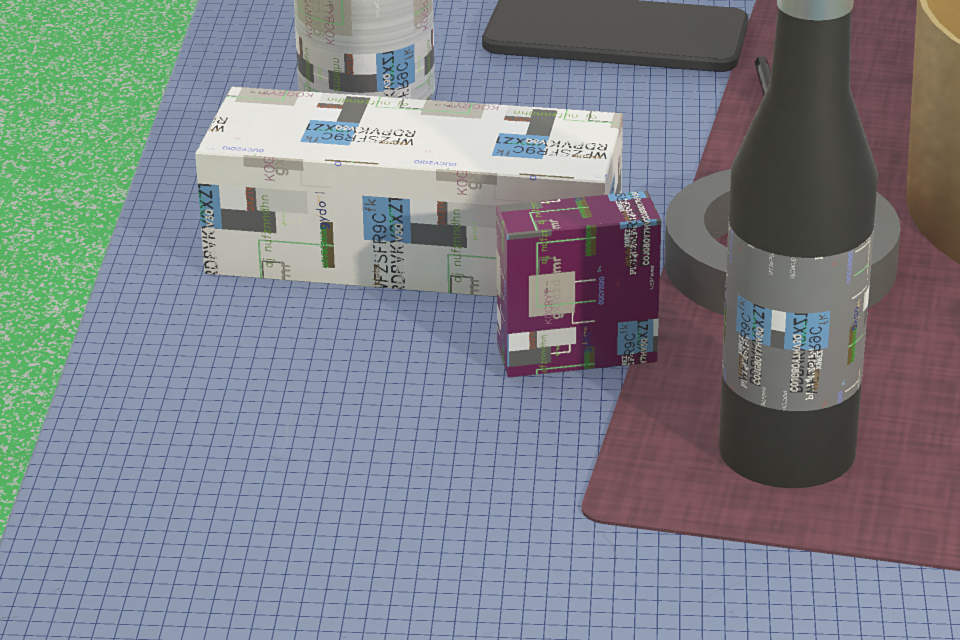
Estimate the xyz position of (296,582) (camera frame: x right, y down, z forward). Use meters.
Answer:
(-0.075, 0.108, 1.085)

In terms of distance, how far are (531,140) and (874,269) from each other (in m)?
0.174

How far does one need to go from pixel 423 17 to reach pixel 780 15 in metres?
0.391

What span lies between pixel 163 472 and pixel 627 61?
1.452ft

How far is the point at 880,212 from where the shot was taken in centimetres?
128.5

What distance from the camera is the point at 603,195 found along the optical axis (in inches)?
47.08

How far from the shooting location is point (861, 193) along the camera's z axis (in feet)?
3.500

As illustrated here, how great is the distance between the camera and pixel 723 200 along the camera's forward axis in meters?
1.304

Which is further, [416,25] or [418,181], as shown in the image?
[416,25]

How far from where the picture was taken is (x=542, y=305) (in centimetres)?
119.0

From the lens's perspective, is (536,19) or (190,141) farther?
(536,19)

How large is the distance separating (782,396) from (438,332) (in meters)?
0.201

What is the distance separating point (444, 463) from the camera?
1155mm

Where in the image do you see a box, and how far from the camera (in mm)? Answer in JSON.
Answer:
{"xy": [578, 283], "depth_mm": 1187}

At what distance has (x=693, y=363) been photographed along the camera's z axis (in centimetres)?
121.7

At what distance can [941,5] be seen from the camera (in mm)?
1337

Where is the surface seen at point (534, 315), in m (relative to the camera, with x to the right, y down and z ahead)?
(0.025, -0.002, 1.192)

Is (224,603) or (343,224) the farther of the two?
(343,224)
